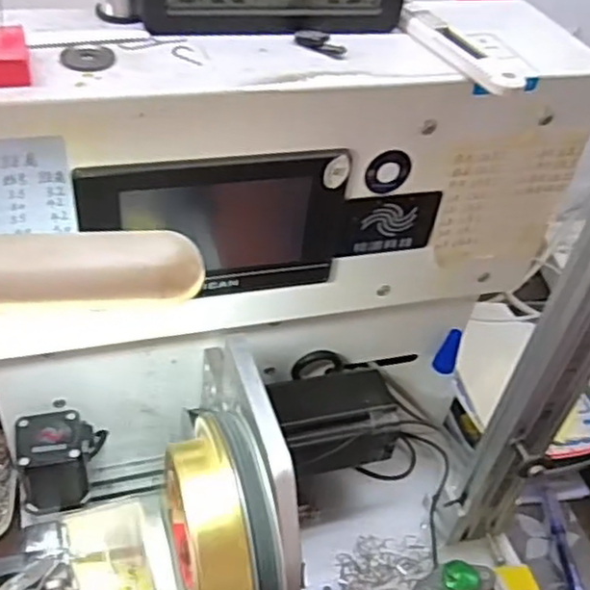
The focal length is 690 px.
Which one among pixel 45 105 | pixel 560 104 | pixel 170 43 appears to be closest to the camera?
pixel 45 105

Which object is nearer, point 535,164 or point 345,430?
point 535,164

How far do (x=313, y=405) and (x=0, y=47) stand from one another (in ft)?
0.95

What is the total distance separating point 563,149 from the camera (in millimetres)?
403

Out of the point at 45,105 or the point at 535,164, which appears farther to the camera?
the point at 535,164

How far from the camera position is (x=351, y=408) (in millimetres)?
474

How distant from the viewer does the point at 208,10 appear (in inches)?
13.85

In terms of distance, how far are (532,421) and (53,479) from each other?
323 millimetres

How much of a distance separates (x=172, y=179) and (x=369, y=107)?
0.337 feet

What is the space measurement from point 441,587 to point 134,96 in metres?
0.37

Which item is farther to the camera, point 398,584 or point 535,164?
point 398,584

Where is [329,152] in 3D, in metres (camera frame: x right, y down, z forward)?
(0.017, -0.070, 0.351)

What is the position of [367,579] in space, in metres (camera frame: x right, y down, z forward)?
(0.051, 0.204, 0.489)

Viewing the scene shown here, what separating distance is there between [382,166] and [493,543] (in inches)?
12.30

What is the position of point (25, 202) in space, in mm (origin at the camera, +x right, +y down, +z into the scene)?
(-127, -43, 323)

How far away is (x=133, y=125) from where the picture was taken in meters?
0.31

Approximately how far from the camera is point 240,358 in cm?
37.8

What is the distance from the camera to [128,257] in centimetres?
20.2

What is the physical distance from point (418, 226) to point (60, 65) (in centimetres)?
20.9

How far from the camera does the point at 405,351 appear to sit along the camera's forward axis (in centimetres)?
55.5

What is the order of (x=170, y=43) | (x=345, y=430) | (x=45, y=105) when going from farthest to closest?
(x=345, y=430), (x=170, y=43), (x=45, y=105)

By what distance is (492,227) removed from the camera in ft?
1.41

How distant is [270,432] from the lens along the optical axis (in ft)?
1.13
